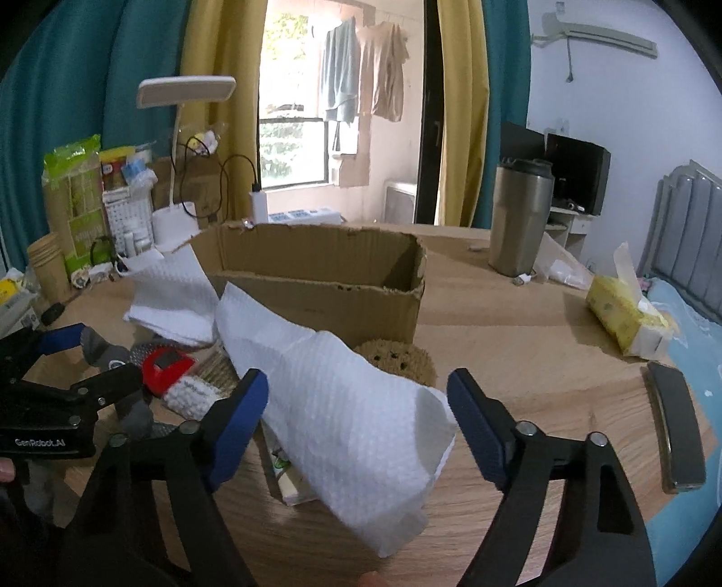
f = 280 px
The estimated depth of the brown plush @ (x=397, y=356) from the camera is 7.5 inches.
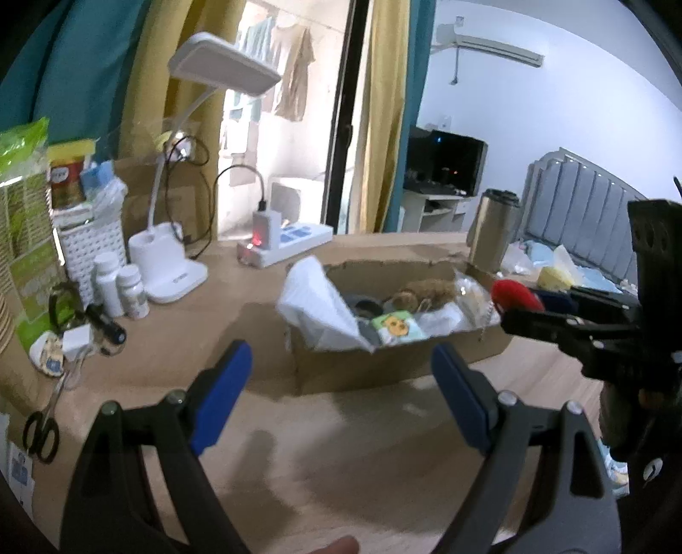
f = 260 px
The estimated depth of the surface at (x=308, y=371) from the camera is 7.4 inches.
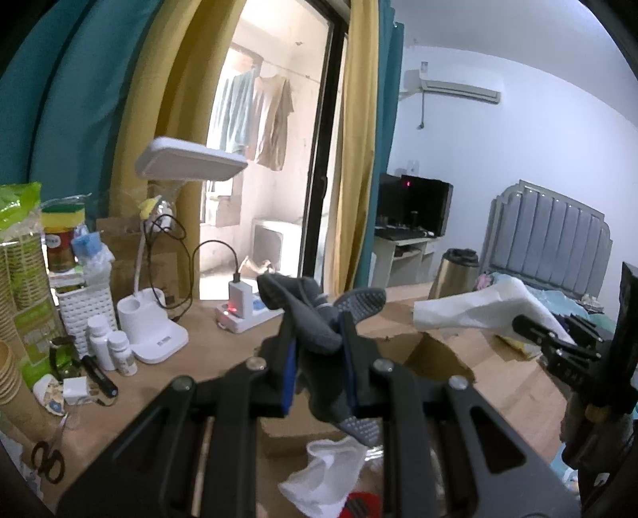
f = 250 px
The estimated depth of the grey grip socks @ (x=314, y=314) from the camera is 4.6 inches.
